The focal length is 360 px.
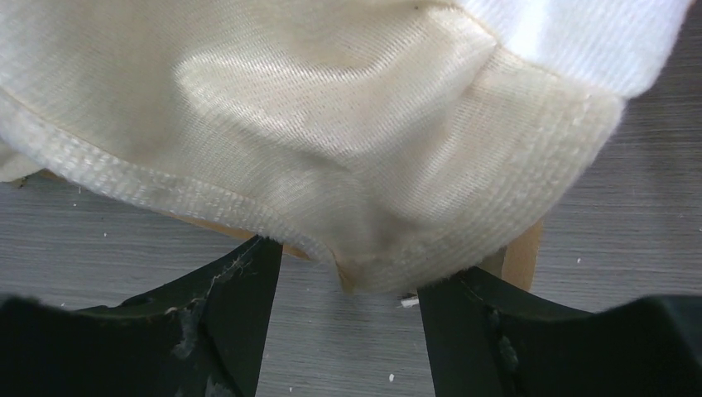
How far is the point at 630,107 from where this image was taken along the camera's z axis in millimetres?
316

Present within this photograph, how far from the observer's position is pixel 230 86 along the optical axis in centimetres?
8.4

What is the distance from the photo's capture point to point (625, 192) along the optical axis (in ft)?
0.962

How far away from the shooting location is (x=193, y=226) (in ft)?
1.126

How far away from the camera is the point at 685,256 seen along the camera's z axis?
10.68 inches

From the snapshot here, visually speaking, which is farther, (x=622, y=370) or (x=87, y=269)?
(x=87, y=269)

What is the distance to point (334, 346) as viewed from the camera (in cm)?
28.9

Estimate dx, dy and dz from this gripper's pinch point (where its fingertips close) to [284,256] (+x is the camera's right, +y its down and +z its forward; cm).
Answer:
(-5.8, 3.4, 17.0)

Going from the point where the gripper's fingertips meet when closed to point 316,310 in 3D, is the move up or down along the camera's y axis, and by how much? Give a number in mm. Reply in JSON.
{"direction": "down", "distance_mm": 76}

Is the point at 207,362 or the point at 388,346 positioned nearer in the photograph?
the point at 207,362

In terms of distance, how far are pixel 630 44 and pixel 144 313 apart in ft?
0.329

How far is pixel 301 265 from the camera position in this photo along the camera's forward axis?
0.314m

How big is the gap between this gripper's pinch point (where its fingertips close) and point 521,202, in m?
0.086

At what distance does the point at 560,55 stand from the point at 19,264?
48.5cm

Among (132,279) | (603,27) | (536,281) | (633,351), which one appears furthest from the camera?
(132,279)

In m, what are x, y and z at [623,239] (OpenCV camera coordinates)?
(0.215, 0.032, 0.282)

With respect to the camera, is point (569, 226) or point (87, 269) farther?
point (87, 269)

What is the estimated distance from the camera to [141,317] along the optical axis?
5.6 centimetres

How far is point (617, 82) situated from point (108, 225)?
0.417m

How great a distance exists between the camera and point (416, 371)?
273mm

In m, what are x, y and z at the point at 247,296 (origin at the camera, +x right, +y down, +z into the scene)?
(-0.031, 0.029, 0.106)

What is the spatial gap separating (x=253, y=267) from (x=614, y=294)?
28.4cm

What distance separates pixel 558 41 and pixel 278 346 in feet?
0.955

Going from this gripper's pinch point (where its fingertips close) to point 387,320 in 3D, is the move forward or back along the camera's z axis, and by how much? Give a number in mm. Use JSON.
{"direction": "forward", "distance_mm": 139}

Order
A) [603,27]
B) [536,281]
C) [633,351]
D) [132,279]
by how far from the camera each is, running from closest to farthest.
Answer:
[633,351]
[603,27]
[536,281]
[132,279]

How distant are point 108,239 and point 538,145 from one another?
0.400 m

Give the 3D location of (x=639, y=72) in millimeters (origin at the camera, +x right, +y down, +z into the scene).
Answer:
(53, -24, 66)
